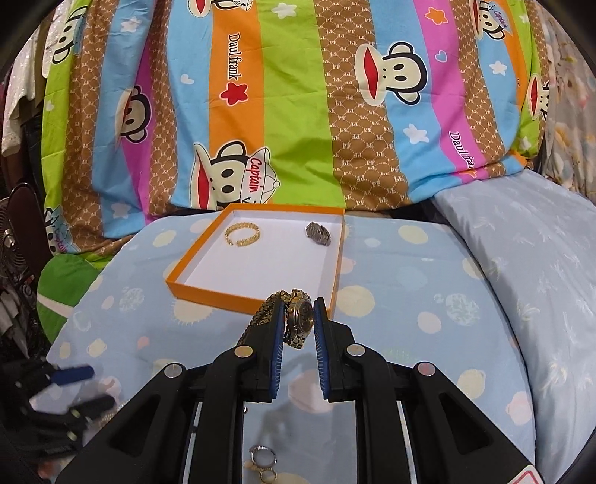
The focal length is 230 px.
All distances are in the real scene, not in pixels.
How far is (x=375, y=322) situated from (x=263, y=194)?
358 mm

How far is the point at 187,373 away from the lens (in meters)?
0.062

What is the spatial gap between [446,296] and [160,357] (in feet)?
1.138

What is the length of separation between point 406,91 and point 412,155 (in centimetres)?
18.2

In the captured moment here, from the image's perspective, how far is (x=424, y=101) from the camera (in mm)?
427

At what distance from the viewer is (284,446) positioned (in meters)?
0.138

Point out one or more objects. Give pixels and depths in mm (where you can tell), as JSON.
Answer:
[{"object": "gold bangle", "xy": [242, 233]}, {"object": "orange tray", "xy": [208, 292], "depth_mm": 241}, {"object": "pale pillow", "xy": [529, 253]}, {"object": "striped monkey-print quilt", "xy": [291, 101], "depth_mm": 447}, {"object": "gold watch", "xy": [300, 317], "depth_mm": 113}]

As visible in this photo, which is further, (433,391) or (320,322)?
(320,322)

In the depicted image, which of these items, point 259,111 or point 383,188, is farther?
point 259,111

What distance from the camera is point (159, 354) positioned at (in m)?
0.209

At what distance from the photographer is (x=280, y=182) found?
0.496 meters

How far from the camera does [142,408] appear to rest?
0.044 meters

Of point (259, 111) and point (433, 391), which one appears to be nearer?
point (433, 391)

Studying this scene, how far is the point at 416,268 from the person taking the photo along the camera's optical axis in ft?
0.935

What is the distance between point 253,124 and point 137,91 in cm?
43.3

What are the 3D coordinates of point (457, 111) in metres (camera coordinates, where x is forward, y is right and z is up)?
(0.422, 0.420, 0.371)

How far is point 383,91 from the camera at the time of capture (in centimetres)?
43.2

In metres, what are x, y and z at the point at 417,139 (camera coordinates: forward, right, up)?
(0.436, 0.269, 0.254)
